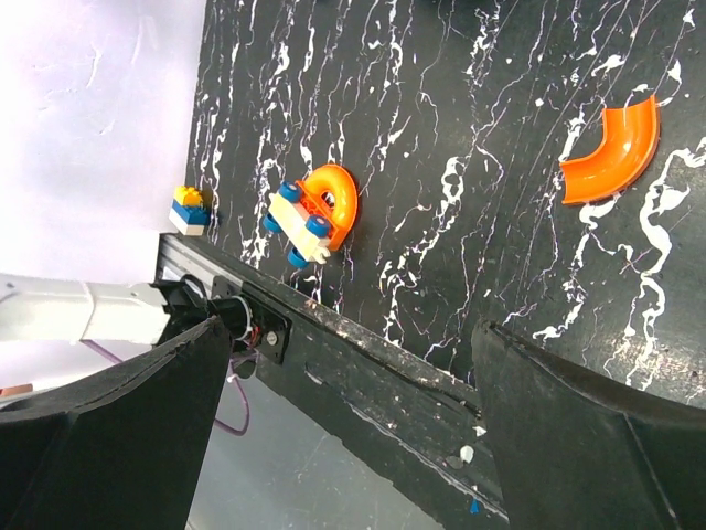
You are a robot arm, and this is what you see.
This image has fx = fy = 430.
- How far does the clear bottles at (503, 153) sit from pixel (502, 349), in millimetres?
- Not in the image.
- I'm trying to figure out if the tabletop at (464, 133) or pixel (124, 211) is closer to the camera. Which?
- The tabletop at (464, 133).
